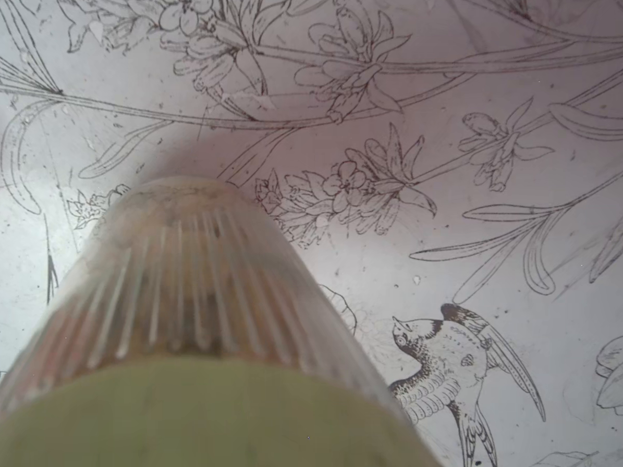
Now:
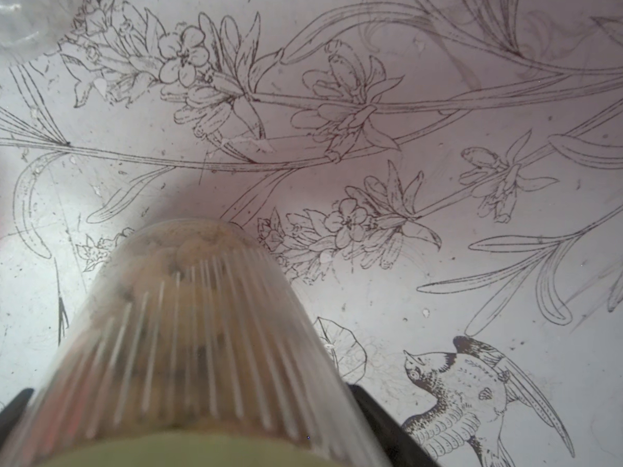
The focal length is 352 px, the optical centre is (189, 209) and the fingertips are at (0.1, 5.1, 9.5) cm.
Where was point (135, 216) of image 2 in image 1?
[129, 172]
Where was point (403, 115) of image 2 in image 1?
[408, 76]
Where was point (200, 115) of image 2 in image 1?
[201, 67]
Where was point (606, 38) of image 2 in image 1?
[614, 4]
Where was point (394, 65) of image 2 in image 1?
[403, 22]
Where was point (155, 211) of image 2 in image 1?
[150, 168]
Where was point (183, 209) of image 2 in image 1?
[179, 167]
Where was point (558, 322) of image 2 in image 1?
[541, 292]
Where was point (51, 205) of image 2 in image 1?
[42, 158]
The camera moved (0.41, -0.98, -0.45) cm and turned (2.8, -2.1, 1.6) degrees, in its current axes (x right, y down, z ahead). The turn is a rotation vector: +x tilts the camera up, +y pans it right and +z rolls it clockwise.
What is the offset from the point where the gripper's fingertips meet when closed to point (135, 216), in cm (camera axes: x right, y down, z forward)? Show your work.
Same point in image 1: (129, 172)
Lens distortion: small, but non-square pixels can throw off triangulation
Depth ≈ 16.3 cm
Right of the camera = (x - centre x) × depth / focal length = (135 - 189) × 16.3 / 352 = -2.5 cm
Down from the camera = (y - centre y) × depth / focal length = (216 - 209) × 16.3 / 352 = 0.3 cm
Offset = (right, down, depth) - fingertips = (-2.5, 0.3, 16.3) - (0.1, 5.1, 9.5) = (-2.6, -4.8, 6.8) cm
Is that point where the fingertips would close? no
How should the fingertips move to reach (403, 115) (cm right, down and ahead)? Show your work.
Same point in image 1: (408, 76)
Lens distortion: small, but non-square pixels can throw off triangulation
Depth ≈ 15.1 cm
Right of the camera ≈ 9.2 cm
Down from the camera ≈ -3.8 cm
Offset = (right, down, depth) - fingertips = (9.2, -3.8, 15.1) - (0.1, 5.1, 9.5) = (9.1, -8.9, 5.6) cm
Is that point where the fingertips would close? no
